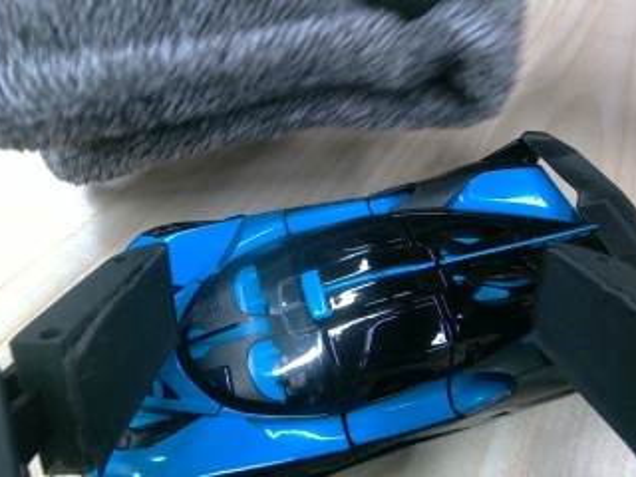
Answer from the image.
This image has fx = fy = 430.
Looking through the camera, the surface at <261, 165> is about 0.16 meters away.
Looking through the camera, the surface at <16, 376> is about 0.06 meters away.
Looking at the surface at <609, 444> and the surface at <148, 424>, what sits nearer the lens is the surface at <148, 424>.
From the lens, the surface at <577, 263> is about 0.08 meters away.
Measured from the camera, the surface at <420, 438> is 0.10 meters away.
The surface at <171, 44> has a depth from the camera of 0.10 meters.
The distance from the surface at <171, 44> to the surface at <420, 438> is 0.11 meters.
